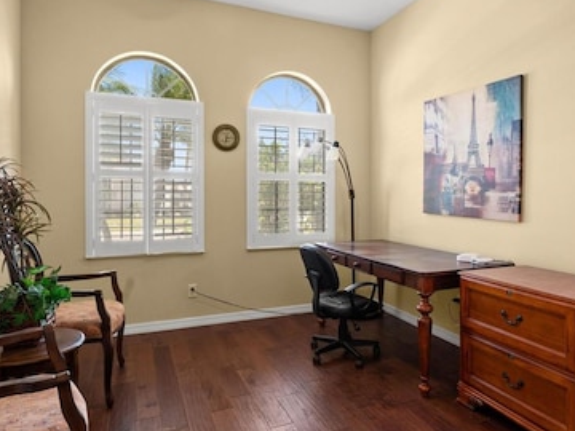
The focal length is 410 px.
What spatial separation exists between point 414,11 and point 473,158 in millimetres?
1648

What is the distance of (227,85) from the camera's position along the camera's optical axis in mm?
3982

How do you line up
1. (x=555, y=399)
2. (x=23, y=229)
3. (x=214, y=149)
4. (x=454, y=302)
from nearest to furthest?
(x=555, y=399)
(x=23, y=229)
(x=454, y=302)
(x=214, y=149)

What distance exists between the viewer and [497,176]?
2895mm

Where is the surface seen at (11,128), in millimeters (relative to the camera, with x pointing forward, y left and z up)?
(3230, 2039, 658)

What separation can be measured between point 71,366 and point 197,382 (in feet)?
2.62

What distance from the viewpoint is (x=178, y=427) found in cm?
232

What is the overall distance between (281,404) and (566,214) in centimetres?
207

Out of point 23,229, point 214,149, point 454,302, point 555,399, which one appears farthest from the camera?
point 214,149

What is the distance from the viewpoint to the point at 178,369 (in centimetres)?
305

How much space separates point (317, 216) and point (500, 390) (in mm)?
2558

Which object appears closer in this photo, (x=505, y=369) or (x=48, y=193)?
(x=505, y=369)

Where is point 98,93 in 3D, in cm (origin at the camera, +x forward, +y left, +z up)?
(362, 160, 105)

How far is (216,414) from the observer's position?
243 cm

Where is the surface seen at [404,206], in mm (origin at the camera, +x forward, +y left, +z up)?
(3986, -1169, 91)

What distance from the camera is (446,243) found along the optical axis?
3.44 meters

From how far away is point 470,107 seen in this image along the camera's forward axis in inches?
122

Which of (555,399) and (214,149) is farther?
(214,149)

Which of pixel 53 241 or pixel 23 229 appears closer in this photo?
pixel 23 229

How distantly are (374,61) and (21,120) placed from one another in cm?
339

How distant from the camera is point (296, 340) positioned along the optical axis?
3552mm

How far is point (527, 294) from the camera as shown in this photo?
2.00 m

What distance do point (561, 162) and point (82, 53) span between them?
3.75 meters
